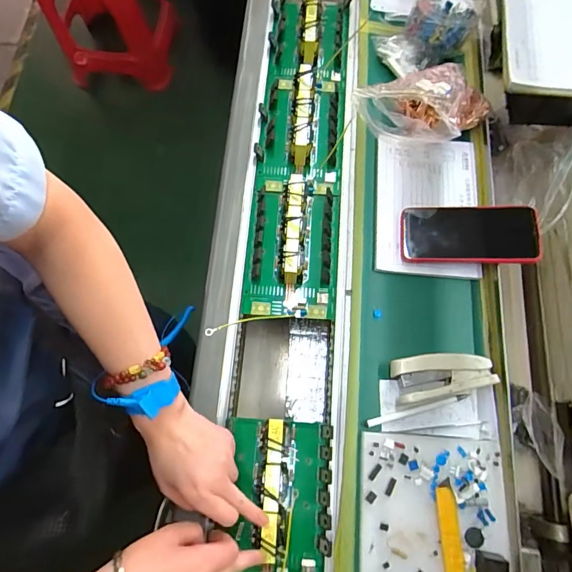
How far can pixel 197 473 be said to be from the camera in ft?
1.219

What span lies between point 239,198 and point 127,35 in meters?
1.268

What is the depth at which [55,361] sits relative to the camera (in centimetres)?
41.4

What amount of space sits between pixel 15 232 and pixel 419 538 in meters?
0.478

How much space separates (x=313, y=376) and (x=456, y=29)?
1.779ft

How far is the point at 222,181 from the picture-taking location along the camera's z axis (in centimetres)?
58.5

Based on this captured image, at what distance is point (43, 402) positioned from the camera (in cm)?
36.2

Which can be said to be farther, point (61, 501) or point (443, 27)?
point (443, 27)

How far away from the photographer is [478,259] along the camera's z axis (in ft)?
1.651

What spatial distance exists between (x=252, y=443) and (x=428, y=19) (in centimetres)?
63.9

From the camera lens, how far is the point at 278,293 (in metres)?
0.541

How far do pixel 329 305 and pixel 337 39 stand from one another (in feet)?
1.395

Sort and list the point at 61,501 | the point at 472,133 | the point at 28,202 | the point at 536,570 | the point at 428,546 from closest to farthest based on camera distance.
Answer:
the point at 28,202, the point at 61,501, the point at 428,546, the point at 536,570, the point at 472,133

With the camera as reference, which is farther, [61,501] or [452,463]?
[452,463]

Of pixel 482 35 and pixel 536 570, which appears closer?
pixel 536 570

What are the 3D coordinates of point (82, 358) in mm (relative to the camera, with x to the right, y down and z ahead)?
(-211, 75, 421)

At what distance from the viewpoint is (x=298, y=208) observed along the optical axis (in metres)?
0.518

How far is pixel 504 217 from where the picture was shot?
506 millimetres

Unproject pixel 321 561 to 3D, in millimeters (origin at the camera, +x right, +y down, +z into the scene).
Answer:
(39, 302, 447)

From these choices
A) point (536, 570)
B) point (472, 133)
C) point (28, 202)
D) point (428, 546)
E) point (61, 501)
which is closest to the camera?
point (28, 202)

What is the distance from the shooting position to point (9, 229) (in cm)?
27.6

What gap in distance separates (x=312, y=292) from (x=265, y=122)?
0.892 feet

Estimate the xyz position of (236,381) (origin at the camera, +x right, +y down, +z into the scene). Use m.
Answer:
(-0.063, 0.121, 0.520)
